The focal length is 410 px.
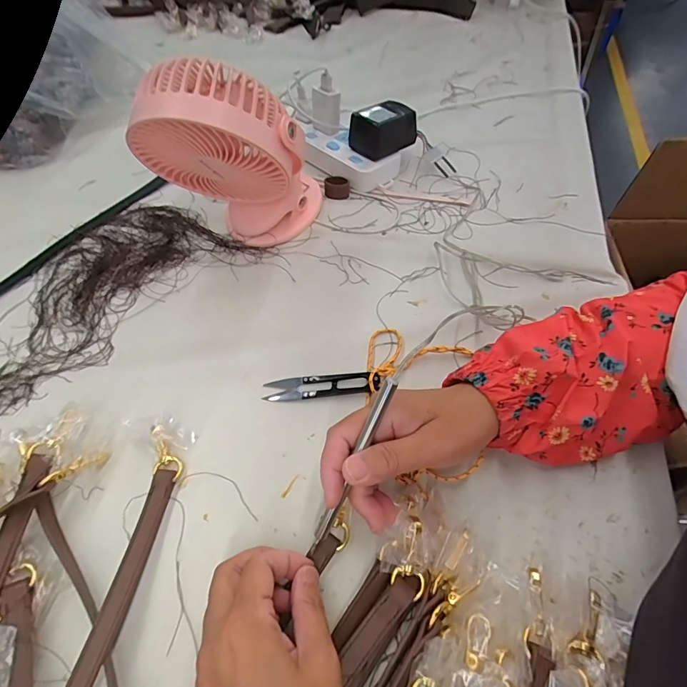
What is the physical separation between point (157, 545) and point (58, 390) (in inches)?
6.84

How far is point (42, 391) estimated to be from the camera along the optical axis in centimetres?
36.9

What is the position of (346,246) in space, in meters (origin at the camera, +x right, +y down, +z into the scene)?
(0.004, -0.106, 0.446)

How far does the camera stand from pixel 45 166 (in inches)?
21.26

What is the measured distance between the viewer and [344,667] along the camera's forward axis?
0.249m

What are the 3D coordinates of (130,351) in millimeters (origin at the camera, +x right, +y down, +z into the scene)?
(-203, 8, 388)

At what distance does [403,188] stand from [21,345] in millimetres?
447

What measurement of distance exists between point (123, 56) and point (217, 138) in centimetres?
46.9

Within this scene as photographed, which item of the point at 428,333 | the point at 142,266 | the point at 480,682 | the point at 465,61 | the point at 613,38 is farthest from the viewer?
the point at 613,38

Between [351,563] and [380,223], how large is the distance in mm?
343

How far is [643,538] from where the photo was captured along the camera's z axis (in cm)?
28.5

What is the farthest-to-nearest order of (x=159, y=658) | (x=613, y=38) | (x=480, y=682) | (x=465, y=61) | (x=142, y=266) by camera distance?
(x=613, y=38) > (x=465, y=61) > (x=142, y=266) > (x=159, y=658) > (x=480, y=682)

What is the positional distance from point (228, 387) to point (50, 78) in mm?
509

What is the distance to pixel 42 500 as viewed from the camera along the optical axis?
304 millimetres

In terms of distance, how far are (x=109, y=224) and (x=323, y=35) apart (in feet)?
1.847

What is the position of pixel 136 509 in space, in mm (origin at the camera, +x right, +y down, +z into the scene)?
(-154, 124, 305)

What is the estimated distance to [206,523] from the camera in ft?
1.011

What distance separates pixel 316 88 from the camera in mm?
495

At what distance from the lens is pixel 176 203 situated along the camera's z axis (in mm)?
488

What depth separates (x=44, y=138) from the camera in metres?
0.542

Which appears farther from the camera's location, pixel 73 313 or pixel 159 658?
pixel 73 313

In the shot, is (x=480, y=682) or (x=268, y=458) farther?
(x=268, y=458)

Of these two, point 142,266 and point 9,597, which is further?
point 142,266
